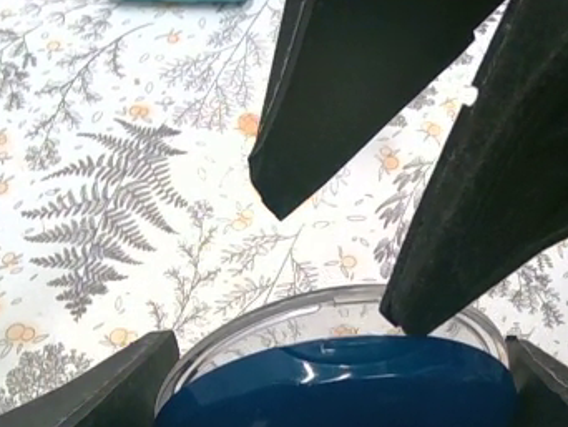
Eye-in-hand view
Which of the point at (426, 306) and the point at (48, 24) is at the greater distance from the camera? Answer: Comparing the point at (48, 24) and the point at (426, 306), the more distant object is the point at (48, 24).
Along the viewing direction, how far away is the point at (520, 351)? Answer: From the viewpoint of this photo, the point at (520, 351) is 12.8 centimeters away.
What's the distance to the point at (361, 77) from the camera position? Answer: In this image, the depth of the point at (361, 77) is roughly 13.3 centimeters.
